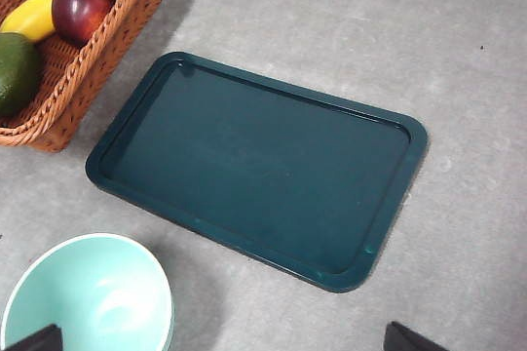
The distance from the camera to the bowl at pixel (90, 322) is 344 millimetres.
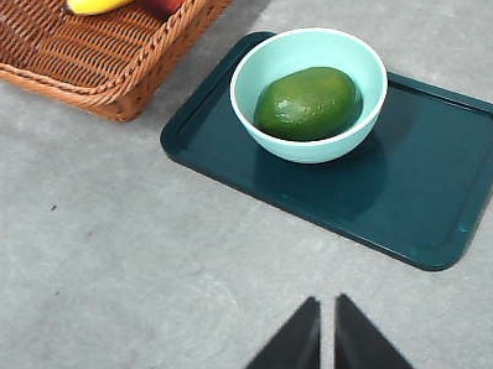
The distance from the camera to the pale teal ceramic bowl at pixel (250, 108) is 430 millimetres.
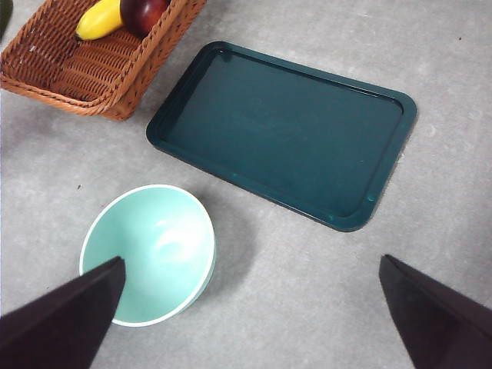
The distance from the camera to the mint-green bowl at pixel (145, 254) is 344 millimetres.
